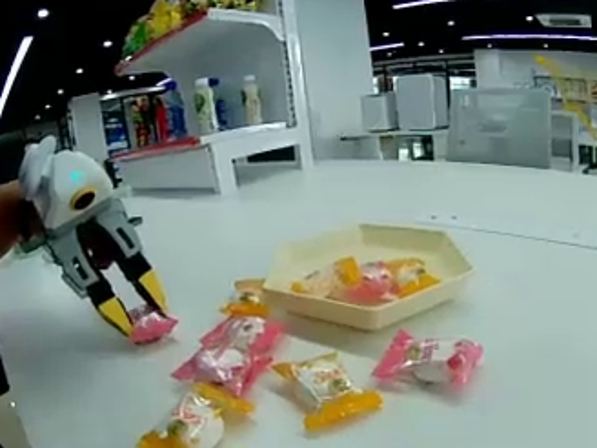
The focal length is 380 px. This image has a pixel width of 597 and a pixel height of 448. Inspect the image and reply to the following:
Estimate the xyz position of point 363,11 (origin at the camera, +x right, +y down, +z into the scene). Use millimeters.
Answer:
(612, -2157, 3420)

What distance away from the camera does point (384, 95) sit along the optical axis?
2684 mm

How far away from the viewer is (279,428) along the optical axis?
0.217 meters

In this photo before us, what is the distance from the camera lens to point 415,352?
0.245 meters

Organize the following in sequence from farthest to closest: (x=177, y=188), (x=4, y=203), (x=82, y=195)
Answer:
(x=177, y=188)
(x=4, y=203)
(x=82, y=195)

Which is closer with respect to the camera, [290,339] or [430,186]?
[290,339]

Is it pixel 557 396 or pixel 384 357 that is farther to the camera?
pixel 384 357

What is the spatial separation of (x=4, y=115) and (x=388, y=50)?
262.03 inches

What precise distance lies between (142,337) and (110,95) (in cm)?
738.2

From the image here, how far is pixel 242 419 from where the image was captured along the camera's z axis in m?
0.227

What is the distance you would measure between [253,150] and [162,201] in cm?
31.4

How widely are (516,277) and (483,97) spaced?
4.322ft

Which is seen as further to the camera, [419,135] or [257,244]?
[419,135]

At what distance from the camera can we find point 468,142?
1.455 metres

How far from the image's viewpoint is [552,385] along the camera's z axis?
20.3cm

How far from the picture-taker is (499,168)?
3.182 feet

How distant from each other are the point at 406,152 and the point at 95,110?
5.862 metres

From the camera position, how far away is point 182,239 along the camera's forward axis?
66.8cm

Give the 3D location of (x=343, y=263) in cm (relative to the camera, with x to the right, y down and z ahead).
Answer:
(4.3, 3.8, 37.2)

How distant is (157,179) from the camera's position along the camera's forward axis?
50.48 inches

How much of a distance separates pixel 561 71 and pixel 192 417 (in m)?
7.590

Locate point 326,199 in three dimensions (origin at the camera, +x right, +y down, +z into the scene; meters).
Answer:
(0.059, -0.052, 0.804)

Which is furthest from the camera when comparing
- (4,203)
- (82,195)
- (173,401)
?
(4,203)
